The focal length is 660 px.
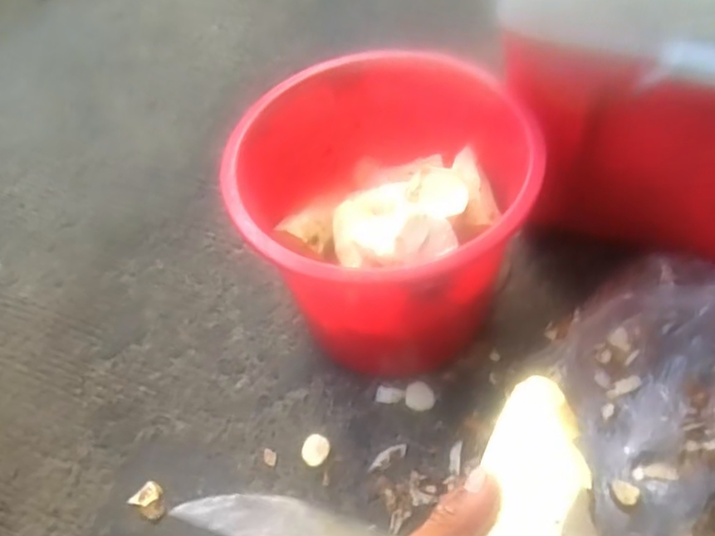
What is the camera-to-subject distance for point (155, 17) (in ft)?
4.456

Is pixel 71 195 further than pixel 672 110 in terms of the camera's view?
Yes

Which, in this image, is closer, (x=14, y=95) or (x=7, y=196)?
(x=7, y=196)

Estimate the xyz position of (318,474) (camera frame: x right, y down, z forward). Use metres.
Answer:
(-0.045, 0.239, 0.766)

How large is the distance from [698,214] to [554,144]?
0.206 metres

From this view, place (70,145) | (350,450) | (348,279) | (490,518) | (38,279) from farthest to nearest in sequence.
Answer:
(70,145) → (38,279) → (350,450) → (348,279) → (490,518)

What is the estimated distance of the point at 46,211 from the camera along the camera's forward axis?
1038mm

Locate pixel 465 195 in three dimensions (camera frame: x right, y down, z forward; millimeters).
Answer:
(117, -79, 708)

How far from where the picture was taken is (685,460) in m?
0.639

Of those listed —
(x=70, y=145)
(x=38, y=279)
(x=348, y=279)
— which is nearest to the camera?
(x=348, y=279)

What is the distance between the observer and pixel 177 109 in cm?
115.4

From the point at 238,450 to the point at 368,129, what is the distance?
16.54 inches

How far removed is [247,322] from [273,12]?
27.94 inches

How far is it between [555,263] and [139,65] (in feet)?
2.811

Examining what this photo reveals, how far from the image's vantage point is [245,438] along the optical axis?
79.7 cm

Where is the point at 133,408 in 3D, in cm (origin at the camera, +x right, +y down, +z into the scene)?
(-27.8, 17.5, 83.3)

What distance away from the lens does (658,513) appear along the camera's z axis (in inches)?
24.70

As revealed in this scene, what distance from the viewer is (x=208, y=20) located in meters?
1.314

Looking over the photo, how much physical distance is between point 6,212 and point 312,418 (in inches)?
23.53

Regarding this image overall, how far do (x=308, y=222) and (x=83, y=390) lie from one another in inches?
14.77

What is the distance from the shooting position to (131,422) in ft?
2.707

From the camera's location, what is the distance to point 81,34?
1348 mm

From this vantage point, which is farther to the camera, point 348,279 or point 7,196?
point 7,196
